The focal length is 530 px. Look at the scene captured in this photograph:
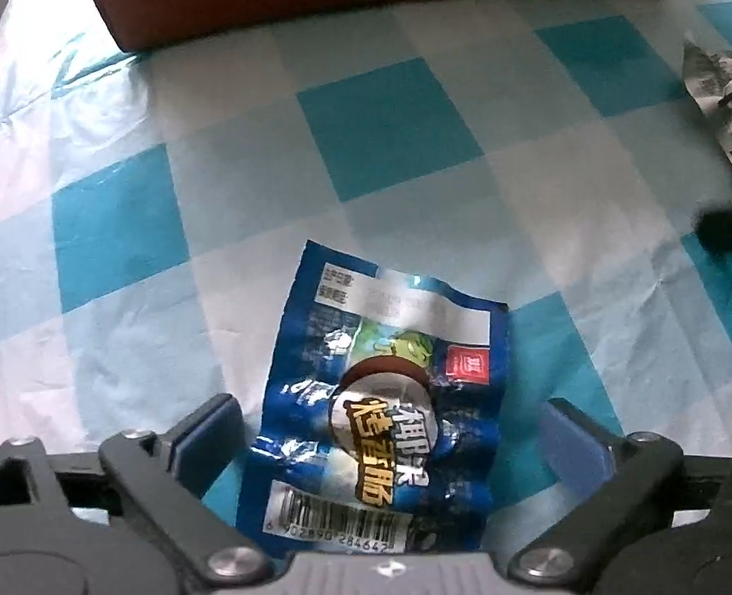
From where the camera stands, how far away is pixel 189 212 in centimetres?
17.9

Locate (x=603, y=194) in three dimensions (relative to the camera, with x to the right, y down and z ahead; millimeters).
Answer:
(84, -37, 173)

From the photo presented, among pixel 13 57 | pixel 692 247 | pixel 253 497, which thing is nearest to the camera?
pixel 253 497

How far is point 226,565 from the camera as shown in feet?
0.202

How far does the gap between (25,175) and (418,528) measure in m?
0.208

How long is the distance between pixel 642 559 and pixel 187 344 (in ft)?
0.471

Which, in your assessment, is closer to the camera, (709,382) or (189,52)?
(709,382)

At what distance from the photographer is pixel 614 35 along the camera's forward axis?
0.661ft

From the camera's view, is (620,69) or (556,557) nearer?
(556,557)

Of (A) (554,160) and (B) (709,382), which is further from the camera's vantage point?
(A) (554,160)

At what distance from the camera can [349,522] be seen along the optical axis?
0.421 feet

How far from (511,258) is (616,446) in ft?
0.270

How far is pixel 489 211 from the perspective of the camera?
173 millimetres

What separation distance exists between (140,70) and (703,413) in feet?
0.856

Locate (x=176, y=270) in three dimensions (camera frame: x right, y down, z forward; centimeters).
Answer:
(-6.4, -0.9, 17.2)

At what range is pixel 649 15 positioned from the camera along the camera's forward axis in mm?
206

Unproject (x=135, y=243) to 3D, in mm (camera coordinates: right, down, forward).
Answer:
(-82, -19, 176)

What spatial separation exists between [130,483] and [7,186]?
0.600 ft

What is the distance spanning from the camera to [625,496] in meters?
0.073

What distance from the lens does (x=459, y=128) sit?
0.185 m

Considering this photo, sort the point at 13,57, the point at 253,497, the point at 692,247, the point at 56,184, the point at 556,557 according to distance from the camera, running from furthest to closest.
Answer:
1. the point at 13,57
2. the point at 56,184
3. the point at 692,247
4. the point at 253,497
5. the point at 556,557

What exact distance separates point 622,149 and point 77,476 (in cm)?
20.1

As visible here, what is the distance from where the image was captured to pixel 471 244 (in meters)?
0.169
